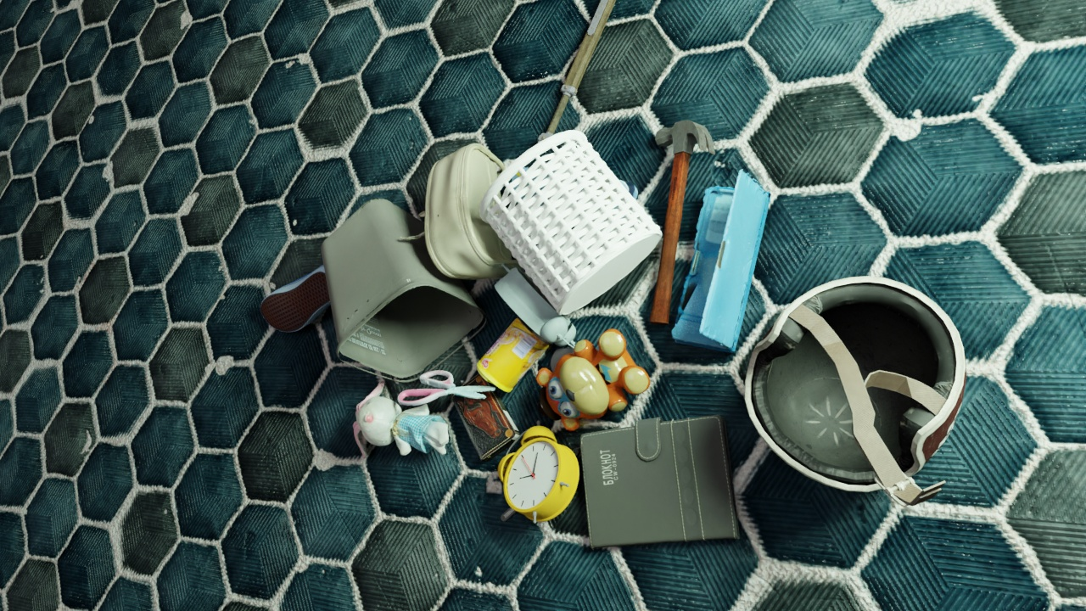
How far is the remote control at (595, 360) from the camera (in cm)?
115.8
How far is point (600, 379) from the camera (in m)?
1.055
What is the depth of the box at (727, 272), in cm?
105.4
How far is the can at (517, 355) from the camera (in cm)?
118.8
